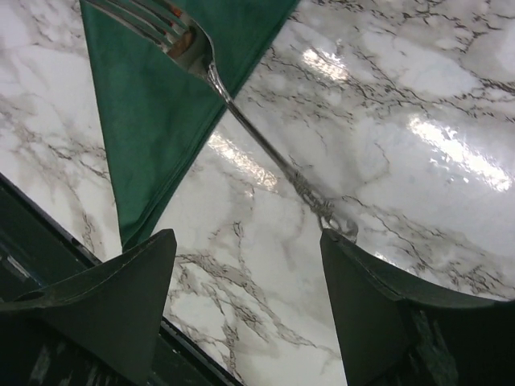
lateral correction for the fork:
4 centimetres left
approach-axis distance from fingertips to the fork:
8 centimetres
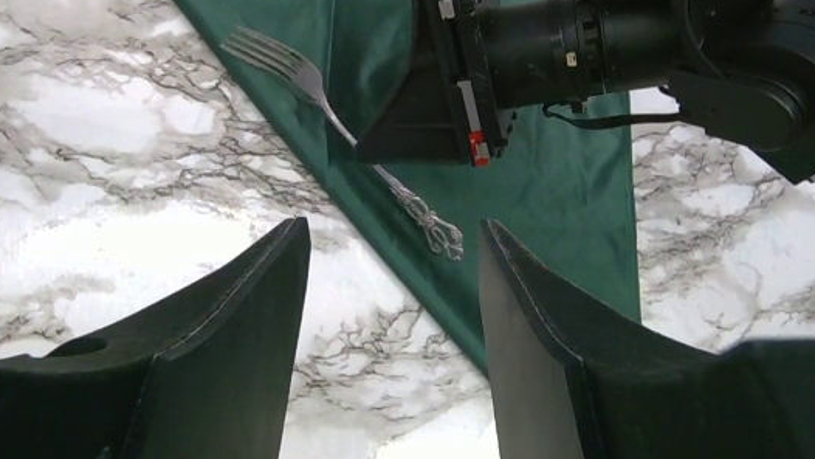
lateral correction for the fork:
10 centimetres left
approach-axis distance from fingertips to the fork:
23 centimetres
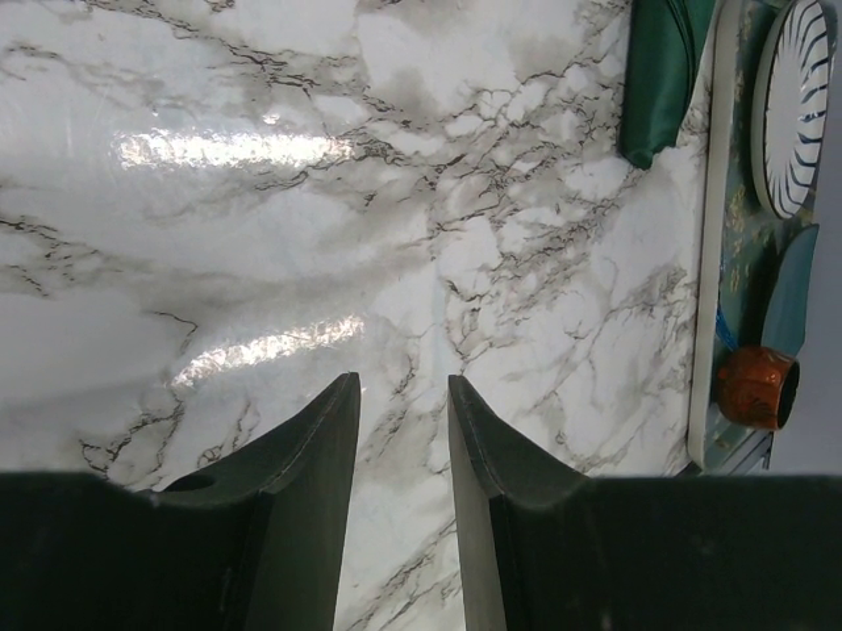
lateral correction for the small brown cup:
31 centimetres right
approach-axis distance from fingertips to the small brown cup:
18 centimetres
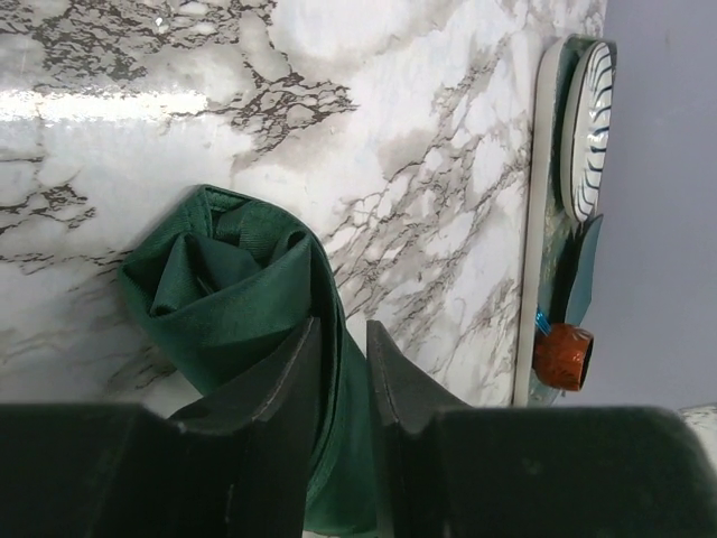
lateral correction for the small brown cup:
24 centimetres right
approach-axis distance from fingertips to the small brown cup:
17 centimetres
